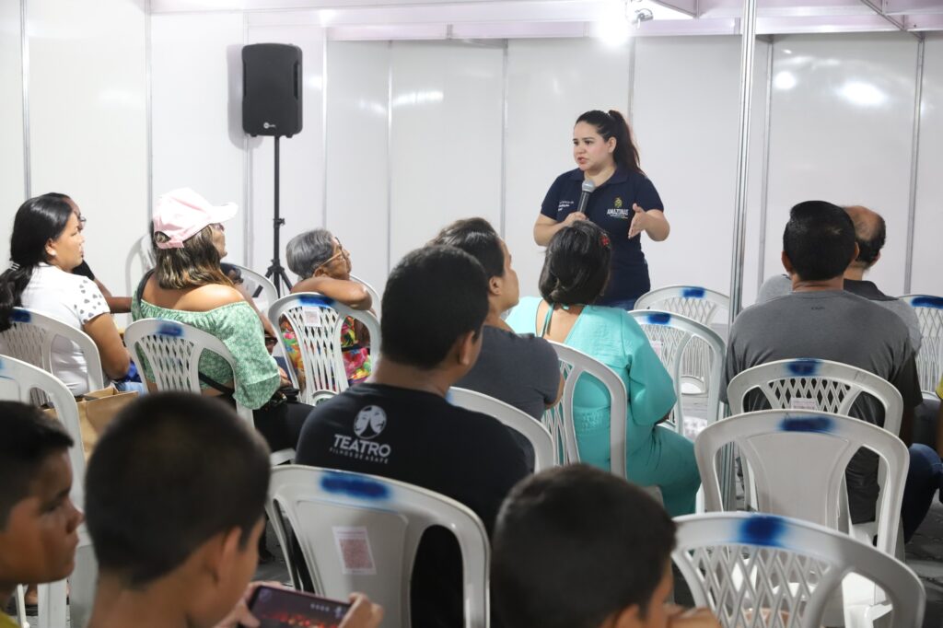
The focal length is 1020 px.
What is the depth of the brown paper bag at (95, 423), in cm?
261.5
